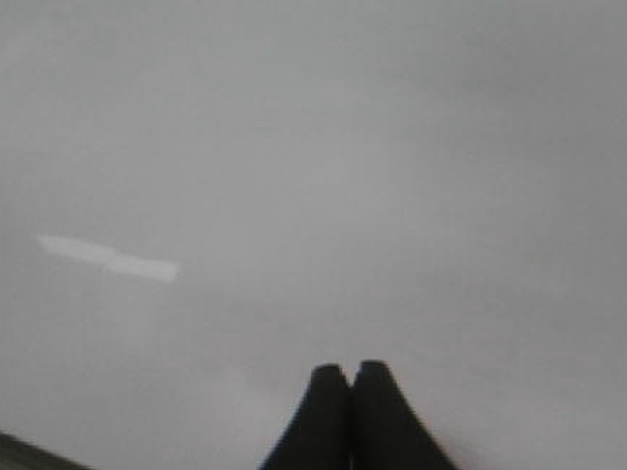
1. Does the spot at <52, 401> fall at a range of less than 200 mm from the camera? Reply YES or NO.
NO
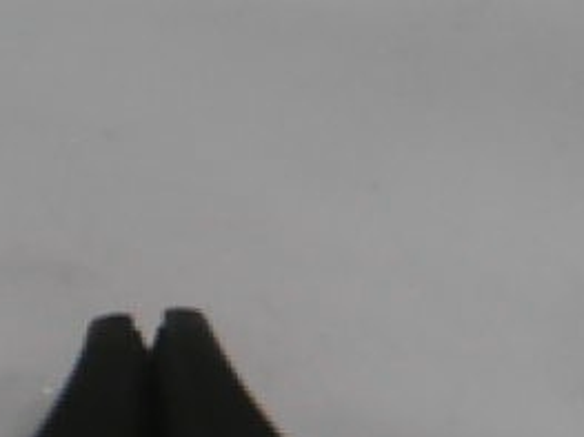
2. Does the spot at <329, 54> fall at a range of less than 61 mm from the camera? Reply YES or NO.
NO
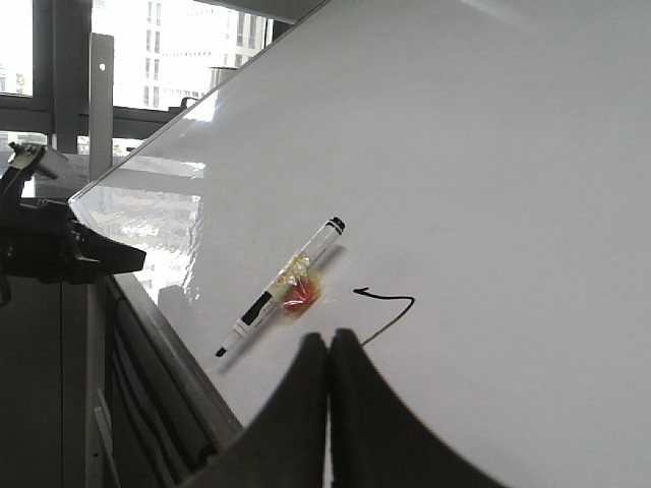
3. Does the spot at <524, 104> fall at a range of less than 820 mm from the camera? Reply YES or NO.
YES
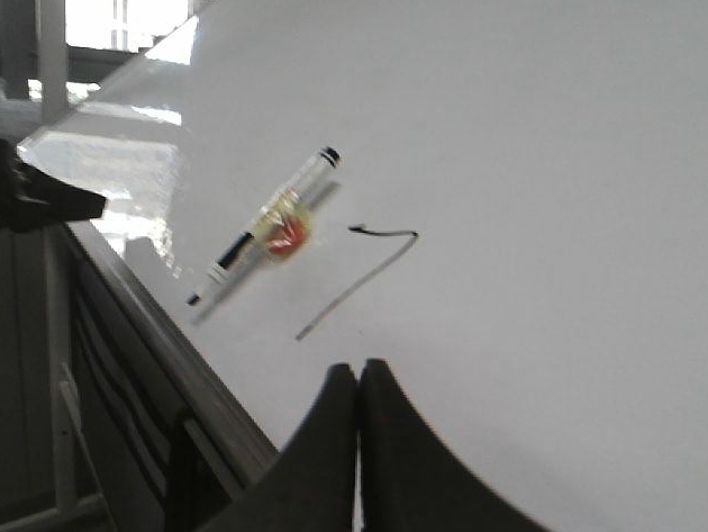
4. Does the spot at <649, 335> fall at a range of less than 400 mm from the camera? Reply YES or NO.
YES
